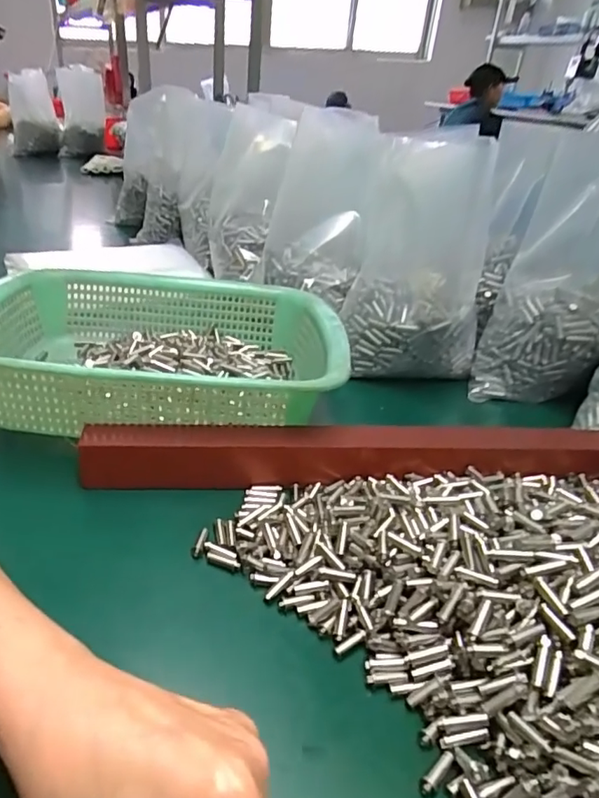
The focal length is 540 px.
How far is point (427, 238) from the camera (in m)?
0.464
